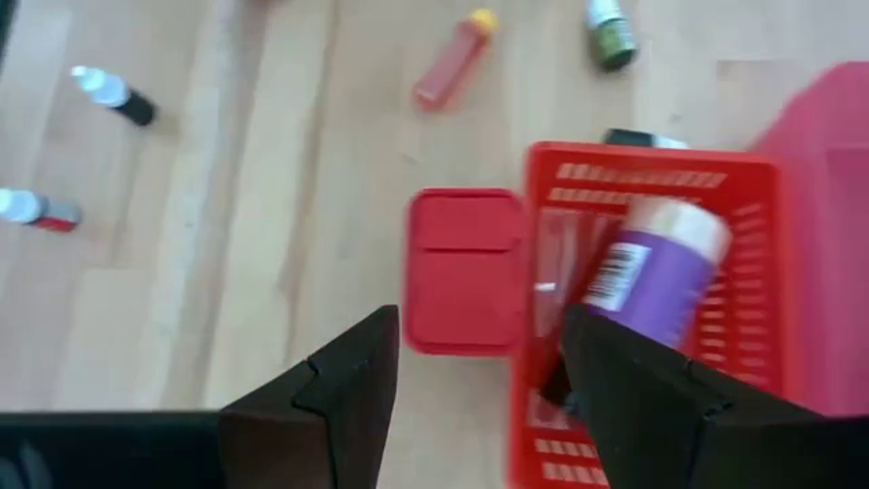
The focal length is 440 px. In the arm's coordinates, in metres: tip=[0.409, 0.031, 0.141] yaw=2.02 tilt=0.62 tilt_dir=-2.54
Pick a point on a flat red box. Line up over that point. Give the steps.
Flat red box: pixel (462, 284)
Where the gripper would land: (480, 334)
Error right in the picture ≈ -0.007 m
Error up in the picture ≈ 0.019 m
Picture right, in the arm's axes = (cos(yaw), sin(yaw)) = (cos(2.02), sin(2.02)) = (-0.434, 0.901)
Picture up, in the arm's axes = (-sin(yaw), cos(yaw)) = (-0.901, -0.434)
Move = error right × picture right + error up × picture up = -0.007 × (-0.434, 0.901) + 0.019 × (-0.901, -0.434) = (-0.014, -0.015) m
Goal = tip + move = (0.409, 0.031) + (-0.014, -0.015) = (0.395, 0.016) m
Distance to move = √((-0.014)² + (-0.015)²) = 0.021 m
Already lined up (within 0.02 m)? 0.021 ≥ 0.02, so no
